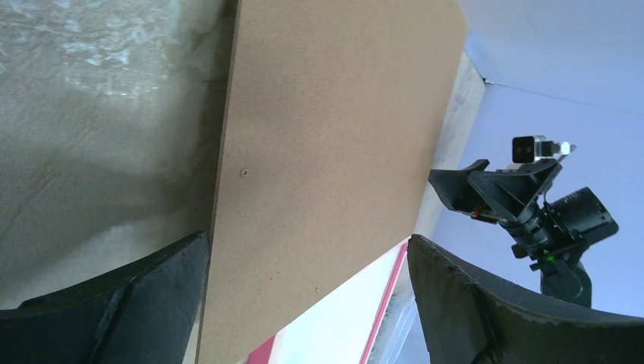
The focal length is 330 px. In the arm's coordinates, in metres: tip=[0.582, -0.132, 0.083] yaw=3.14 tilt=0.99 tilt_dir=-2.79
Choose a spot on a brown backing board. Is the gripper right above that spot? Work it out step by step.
Brown backing board: pixel (342, 72)
Spot straight below the gripper: (237, 204)
Gap right in the image ≈ 0.110 m
Gap up in the image ≈ 0.047 m
Image right, in the arm's axes = (cos(yaw), sin(yaw)) = (cos(3.14), sin(3.14)) = (-1.000, 0.002)
Image up, in the arm's axes = (-sin(yaw), cos(yaw)) = (-0.002, -1.000)
Move = gap right × image right + gap up × image up = 0.110 × (-1.000, 0.002) + 0.047 × (-0.002, -1.000) = (-0.110, -0.047) m
New position = tip + move = (0.582, -0.132) + (-0.110, -0.047) = (0.472, -0.179) m
Length of the move = √((-0.110)² + (-0.047)²) = 0.120 m
Lined up (within 0.02 m)? 0.120 ≥ 0.02, so no
